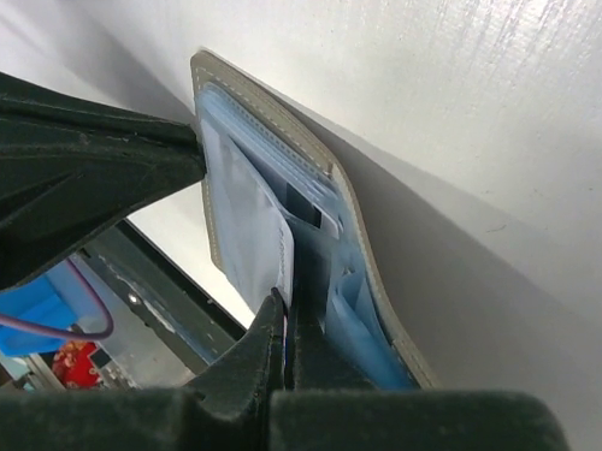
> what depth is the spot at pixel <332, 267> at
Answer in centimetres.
12.1
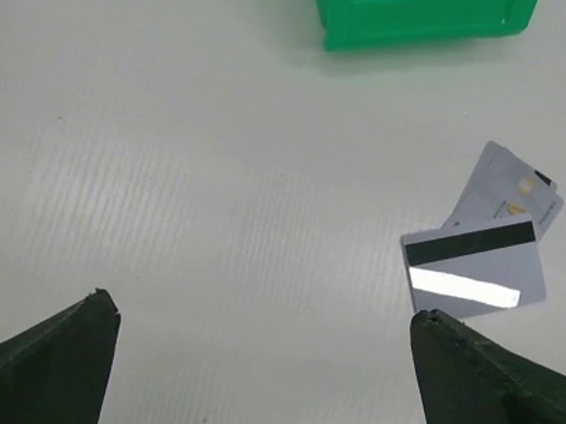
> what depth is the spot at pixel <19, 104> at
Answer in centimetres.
28.5
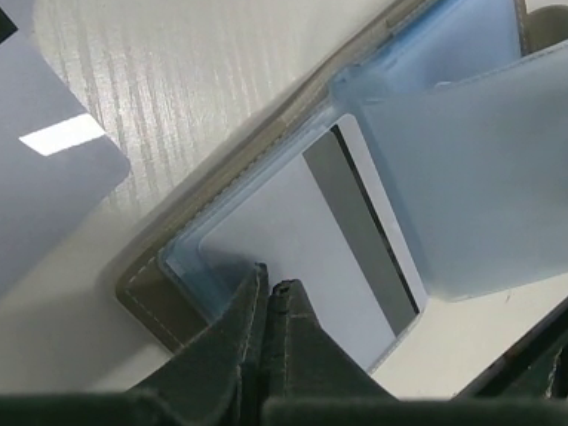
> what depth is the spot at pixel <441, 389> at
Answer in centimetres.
25.7
